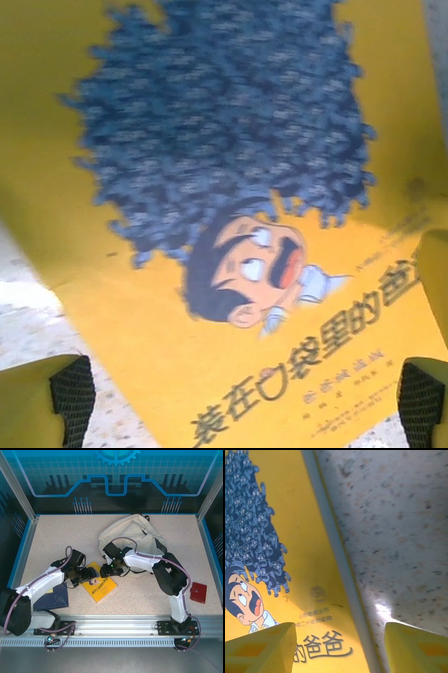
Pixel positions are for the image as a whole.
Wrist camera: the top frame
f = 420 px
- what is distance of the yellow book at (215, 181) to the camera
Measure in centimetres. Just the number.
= 13.4
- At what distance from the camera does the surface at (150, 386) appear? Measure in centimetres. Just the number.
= 15.3
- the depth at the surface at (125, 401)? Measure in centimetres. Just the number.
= 15.7
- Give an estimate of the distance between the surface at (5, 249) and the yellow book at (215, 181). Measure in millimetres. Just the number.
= 67
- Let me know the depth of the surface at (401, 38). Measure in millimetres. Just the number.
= 141
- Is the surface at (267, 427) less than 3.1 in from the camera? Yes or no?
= No
